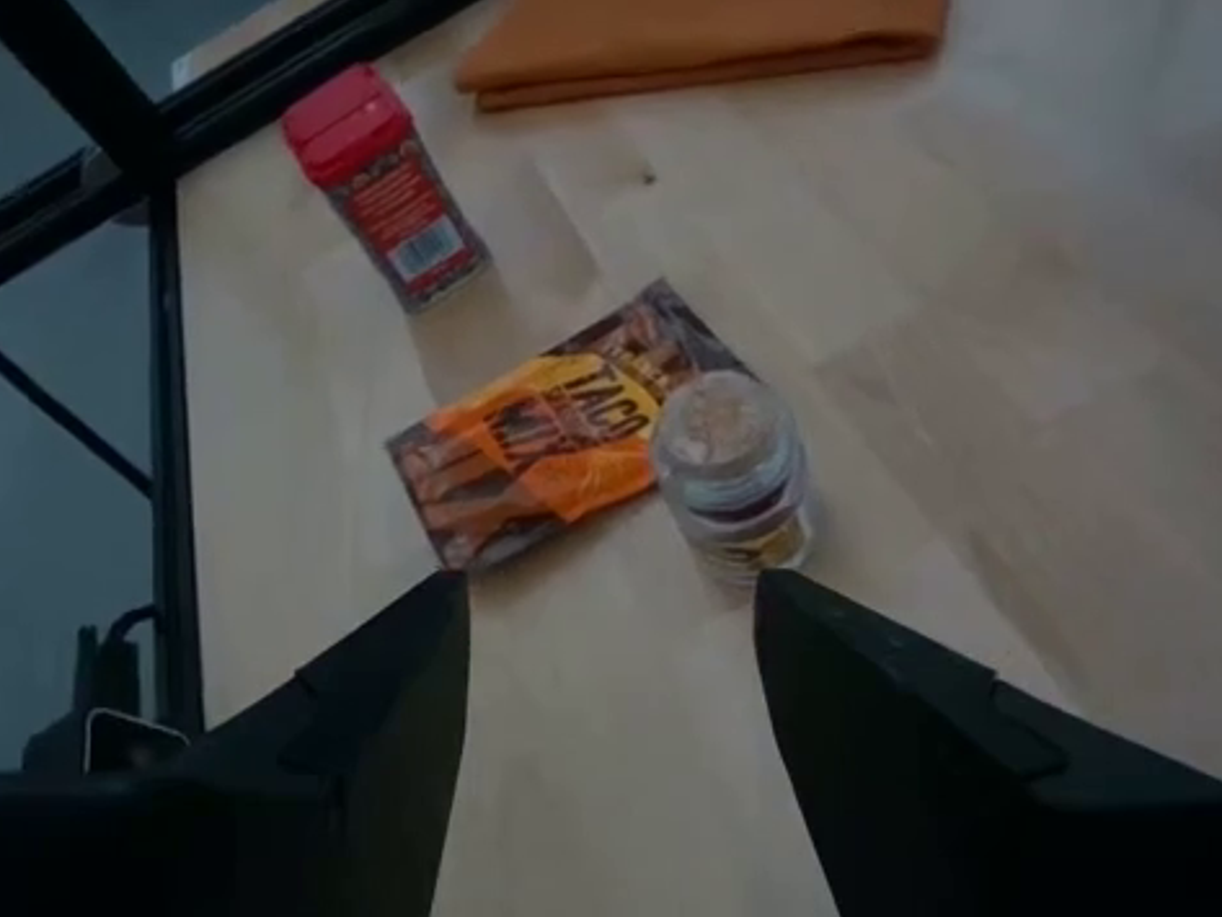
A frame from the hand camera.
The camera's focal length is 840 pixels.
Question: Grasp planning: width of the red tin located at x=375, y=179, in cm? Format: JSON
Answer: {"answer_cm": 4.4}

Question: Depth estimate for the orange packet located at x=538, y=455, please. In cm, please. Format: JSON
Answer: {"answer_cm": 28.8}

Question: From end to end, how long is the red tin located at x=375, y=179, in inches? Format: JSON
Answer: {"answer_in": 3.7}

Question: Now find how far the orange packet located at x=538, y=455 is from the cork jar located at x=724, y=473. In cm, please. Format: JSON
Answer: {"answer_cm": 8.9}

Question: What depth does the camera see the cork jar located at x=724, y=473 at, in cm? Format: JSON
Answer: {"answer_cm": 21.2}

